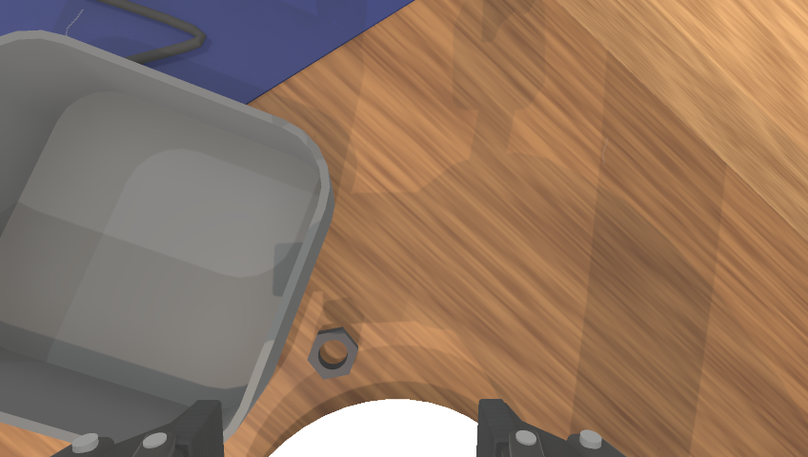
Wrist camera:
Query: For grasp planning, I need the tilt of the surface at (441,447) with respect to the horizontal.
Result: 26°
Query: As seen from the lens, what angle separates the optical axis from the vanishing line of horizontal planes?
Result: 81°
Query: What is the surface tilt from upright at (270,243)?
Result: 90°
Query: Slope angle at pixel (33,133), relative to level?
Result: 90°
